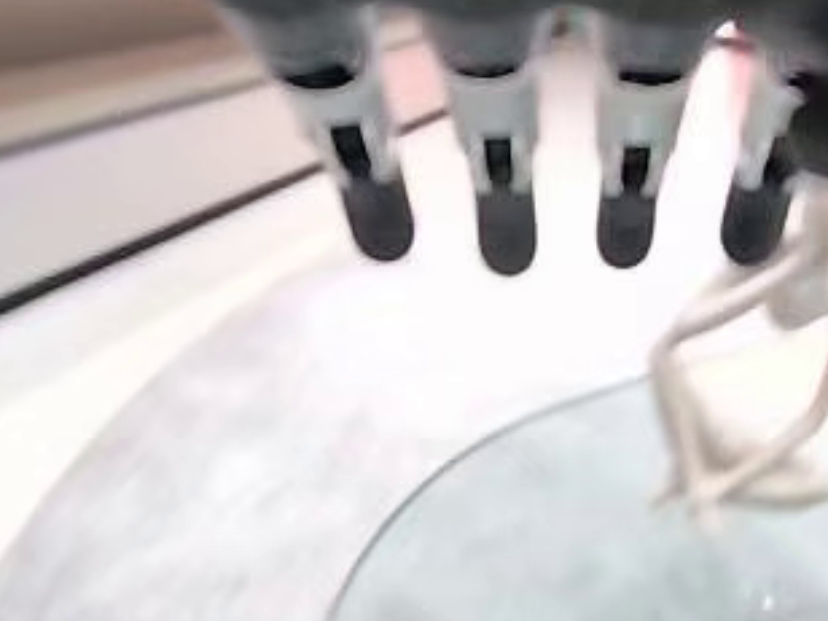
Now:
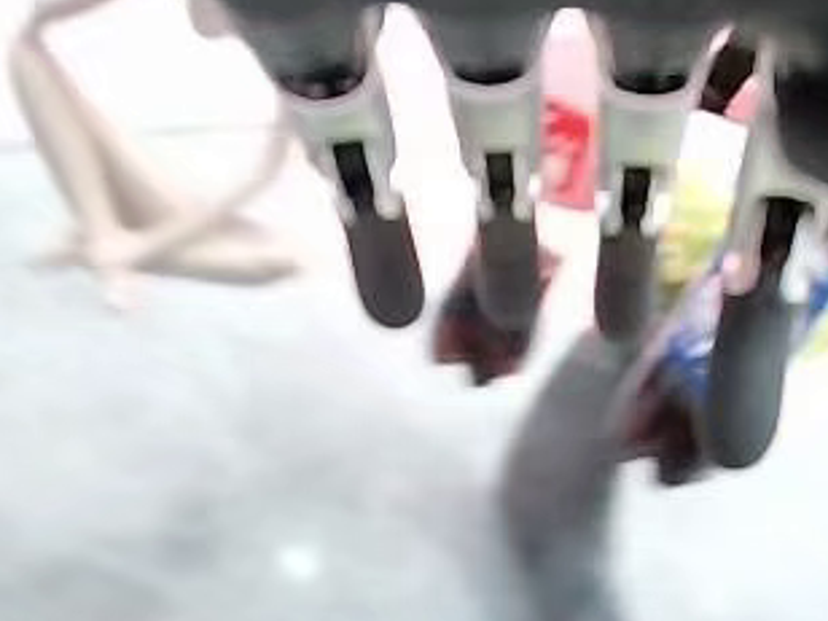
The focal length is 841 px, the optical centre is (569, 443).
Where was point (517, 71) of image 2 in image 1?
on the gripper
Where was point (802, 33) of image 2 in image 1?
on the gripper
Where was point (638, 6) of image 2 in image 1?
on the gripper
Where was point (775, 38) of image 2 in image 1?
on the gripper
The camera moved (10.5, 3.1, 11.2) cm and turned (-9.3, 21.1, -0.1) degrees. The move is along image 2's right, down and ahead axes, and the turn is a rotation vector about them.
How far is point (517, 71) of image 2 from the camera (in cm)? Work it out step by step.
Same point in image 1: it moves with the camera, so can't triangulate
Depth ~ 10.7 cm
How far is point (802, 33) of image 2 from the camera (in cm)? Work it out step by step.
Same point in image 1: it moves with the camera, so can't triangulate
Depth ~ 6.1 cm
